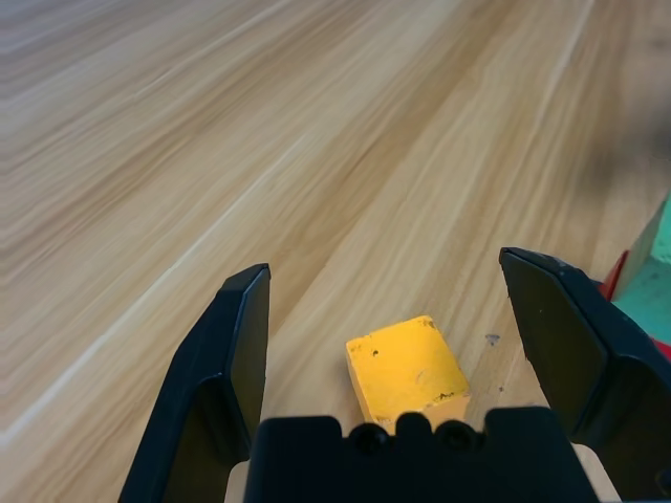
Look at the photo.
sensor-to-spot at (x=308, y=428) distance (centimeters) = 6.3
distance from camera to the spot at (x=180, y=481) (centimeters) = 6.5
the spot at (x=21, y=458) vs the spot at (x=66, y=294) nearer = spot at (x=21, y=458)
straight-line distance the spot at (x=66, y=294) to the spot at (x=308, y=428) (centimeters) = 25.5
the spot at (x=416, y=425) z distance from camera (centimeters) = 6.2
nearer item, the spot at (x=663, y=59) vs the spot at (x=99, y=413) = spot at (x=99, y=413)
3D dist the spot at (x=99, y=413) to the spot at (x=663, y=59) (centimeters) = 52.2
